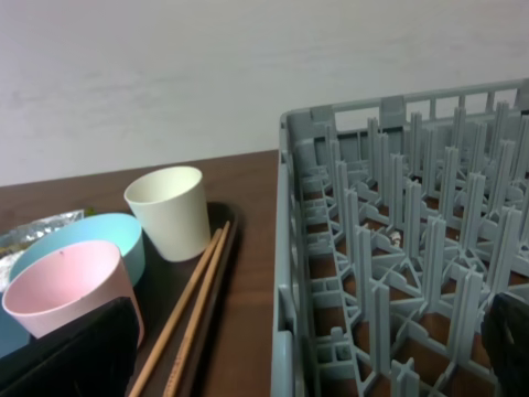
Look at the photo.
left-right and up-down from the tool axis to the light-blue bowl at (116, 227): 20.7 centimeters left / 12.0 centimeters down.
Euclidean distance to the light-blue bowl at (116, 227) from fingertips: 35.7 centimeters.
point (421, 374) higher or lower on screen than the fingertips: Lower.
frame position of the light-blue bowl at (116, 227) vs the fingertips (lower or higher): Higher.
